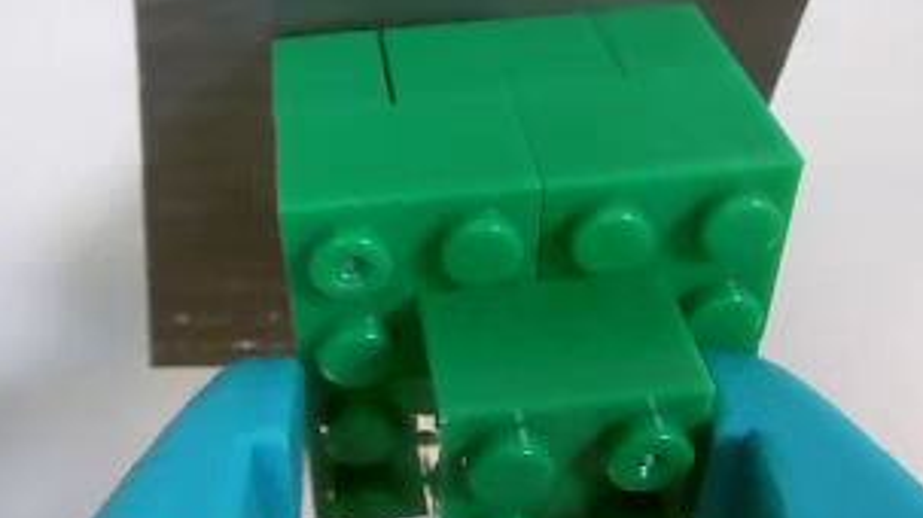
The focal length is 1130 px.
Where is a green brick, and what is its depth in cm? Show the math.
Location: (574, 382)
Edge pixels: (441, 437), (708, 418)
Apparent span = √((708 − 441)² + (437 − 418)²) = 268 px
Real span ≈ 1.5 cm
Distance = focal length × real span ÷ apparent span = 1130 × 1.5 ÷ 268 = 6.3 cm
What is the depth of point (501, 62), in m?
0.074
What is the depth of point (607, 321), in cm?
6.5
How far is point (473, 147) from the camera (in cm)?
6.6
